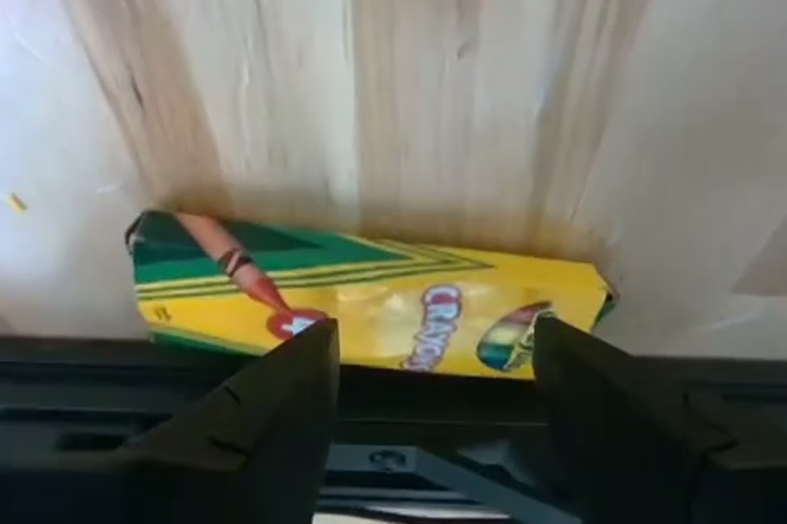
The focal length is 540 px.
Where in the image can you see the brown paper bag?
not found
What is the longest dimension of the crayon box at (372, 298)?
about 9.8 cm
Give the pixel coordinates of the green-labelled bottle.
green-labelled bottle not found
